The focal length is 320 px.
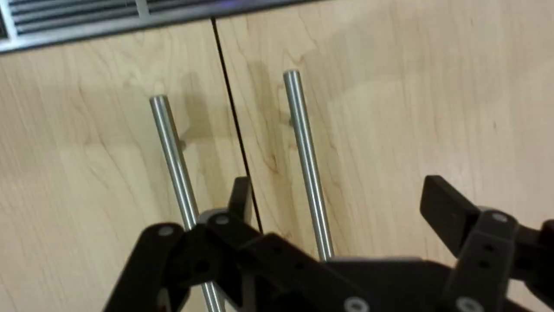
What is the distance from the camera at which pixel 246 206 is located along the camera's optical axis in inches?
5.13

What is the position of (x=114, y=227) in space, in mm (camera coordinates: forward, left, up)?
(253, 131, -56)

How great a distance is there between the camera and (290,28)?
0.246m

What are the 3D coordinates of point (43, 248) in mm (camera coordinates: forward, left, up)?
(248, 184, -71)

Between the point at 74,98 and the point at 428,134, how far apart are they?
0.907 ft

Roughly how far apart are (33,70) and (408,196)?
1.002 ft

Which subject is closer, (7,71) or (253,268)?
(253,268)

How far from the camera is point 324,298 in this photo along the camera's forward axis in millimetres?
72

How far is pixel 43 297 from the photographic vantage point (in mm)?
253

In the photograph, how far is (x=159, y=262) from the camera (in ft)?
0.303

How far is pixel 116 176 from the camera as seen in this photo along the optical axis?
246mm

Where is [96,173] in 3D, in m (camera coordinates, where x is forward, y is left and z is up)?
(0.244, 0.139, -0.013)

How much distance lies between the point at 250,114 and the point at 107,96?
10.7 centimetres

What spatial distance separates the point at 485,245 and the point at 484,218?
0.028 metres

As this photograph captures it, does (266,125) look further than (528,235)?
Yes

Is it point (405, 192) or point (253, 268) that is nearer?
point (253, 268)

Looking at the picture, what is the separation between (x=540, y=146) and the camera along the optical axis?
27.3cm

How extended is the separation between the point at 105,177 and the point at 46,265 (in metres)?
0.085

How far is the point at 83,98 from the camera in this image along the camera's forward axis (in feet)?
0.774

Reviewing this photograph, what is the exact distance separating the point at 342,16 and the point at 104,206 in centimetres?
23.8

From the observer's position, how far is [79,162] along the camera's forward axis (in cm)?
24.1
